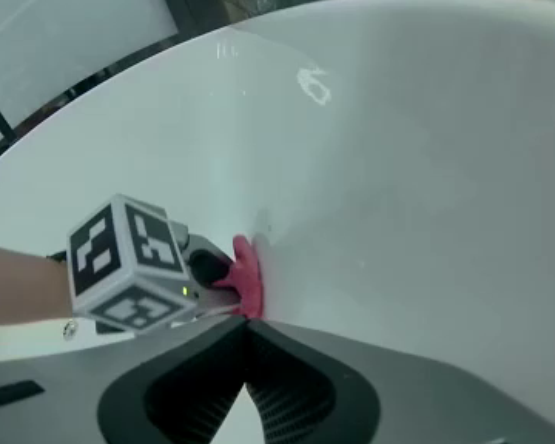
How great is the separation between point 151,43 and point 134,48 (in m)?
0.066

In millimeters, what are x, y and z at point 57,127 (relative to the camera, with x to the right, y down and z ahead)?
(-435, -185, 324)

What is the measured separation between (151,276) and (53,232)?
541 mm

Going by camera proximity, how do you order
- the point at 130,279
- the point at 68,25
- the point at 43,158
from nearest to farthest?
1. the point at 130,279
2. the point at 43,158
3. the point at 68,25

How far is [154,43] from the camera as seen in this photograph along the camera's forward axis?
62.5 centimetres

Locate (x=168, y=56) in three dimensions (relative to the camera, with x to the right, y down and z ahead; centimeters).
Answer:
(-18.9, -29.5, 32.8)

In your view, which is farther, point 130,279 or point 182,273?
point 182,273

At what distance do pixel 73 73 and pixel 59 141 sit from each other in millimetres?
563

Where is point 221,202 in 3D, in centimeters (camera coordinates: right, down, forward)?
(-11.9, -4.0, 48.1)

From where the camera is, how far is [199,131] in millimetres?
411

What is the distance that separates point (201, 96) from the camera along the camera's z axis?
377 mm

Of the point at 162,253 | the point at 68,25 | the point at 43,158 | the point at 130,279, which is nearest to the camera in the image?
the point at 130,279

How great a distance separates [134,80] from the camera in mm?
332

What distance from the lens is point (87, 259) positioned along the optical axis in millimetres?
133

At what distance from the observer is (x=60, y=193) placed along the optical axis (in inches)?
15.22

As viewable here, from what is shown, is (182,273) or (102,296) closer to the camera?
(102,296)

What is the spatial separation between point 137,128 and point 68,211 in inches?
10.40

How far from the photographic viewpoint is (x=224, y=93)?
371 millimetres

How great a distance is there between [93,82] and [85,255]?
3.042 feet

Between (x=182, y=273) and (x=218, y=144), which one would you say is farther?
(x=218, y=144)

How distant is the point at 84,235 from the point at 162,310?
84 millimetres

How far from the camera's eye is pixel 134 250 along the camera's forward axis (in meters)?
0.132

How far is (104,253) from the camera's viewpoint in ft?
0.429
